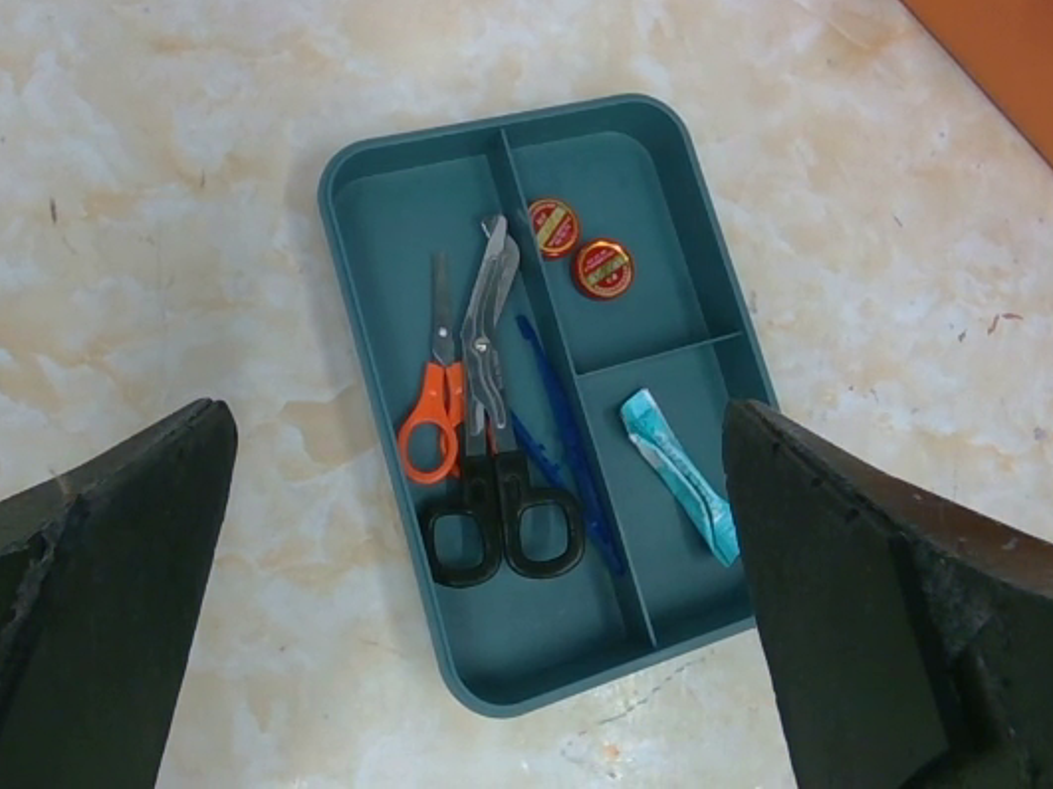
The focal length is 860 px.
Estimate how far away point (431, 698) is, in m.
0.315
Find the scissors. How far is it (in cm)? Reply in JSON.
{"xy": [498, 496], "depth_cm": 32.2}
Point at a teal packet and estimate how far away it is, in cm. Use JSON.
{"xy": [702, 502], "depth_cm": 34.5}
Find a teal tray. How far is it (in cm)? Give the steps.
Pixel: (532, 639)
Endpoints: (497, 120), (642, 666)
Size in pixels = sqrt((642 - 497)^2 + (666 - 120)^2) = 565 px
Actual size: about 21.7 cm
Distance from the camera = focal length * actual size / size in pixels = 860 * 21.7 / 565 = 33.0 cm
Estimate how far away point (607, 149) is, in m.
0.378
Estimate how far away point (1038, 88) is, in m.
0.405
